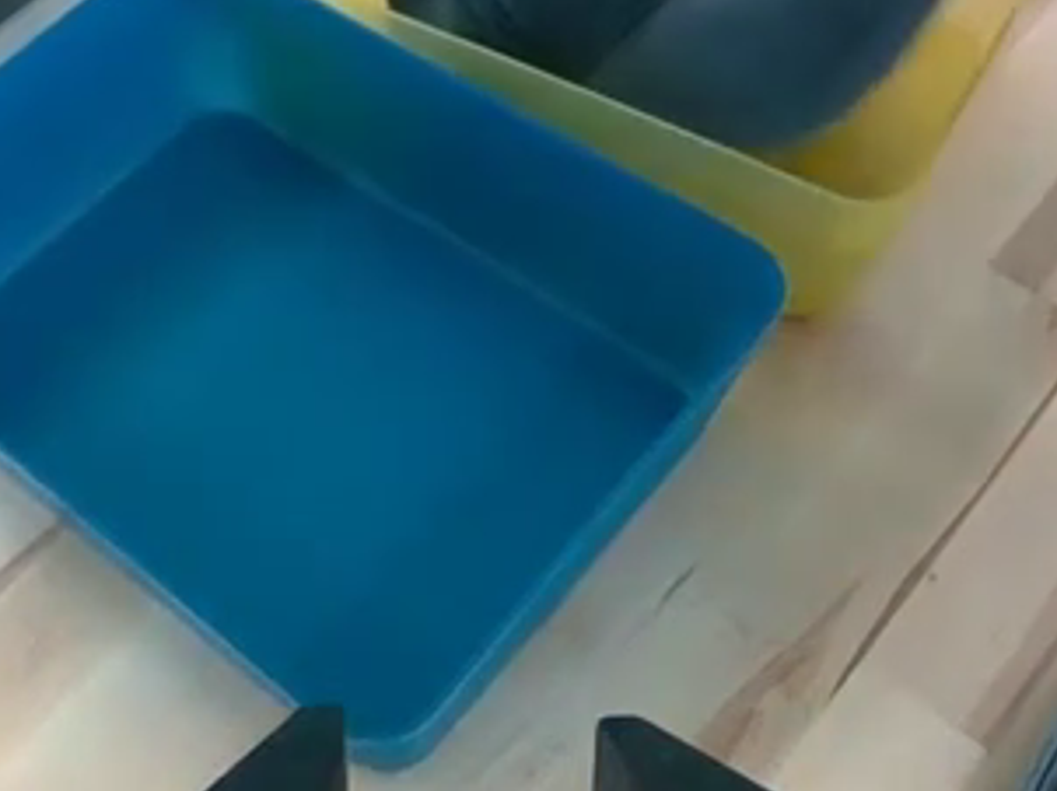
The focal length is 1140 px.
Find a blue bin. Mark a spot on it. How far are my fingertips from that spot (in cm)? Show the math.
Where the fingertips would meet: pixel (486, 759), depth ≈ 11.0 cm
Blue bin: pixel (306, 383), depth ≈ 40.2 cm
Forward = object depth − fingertip depth = 40.2 − 11.0 = 29.2 cm
Right of the fingertips ≈ -3.7 cm
Down from the fingertips ≈ -8.2 cm
Straight-line distance = √(forward² + right² + down²) = √(29.2² + (-3.7)² + (-8.2)²) = 30.6 cm
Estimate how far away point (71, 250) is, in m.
0.429
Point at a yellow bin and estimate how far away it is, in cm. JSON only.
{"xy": [810, 218], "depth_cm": 34.8}
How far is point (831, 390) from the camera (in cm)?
39.1
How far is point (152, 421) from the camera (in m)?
0.399
